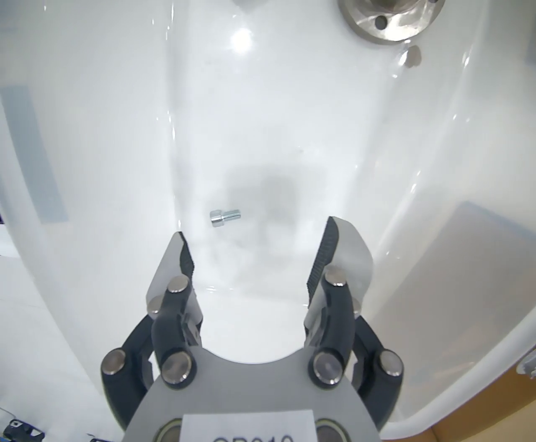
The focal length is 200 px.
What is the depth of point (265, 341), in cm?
23.7
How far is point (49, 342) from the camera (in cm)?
25.6
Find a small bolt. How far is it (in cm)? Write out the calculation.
Position in the image: (225, 216)
Edge pixels: (210, 220), (240, 213)
Apparent size = √((240 - 210)² + (220 - 213)²) = 31 px
Actual size ≈ 2.5 cm
Depth = focal length × actual size / apparent size = 200 × 2.5 / 31 = 16.1 cm
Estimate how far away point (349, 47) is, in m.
0.10
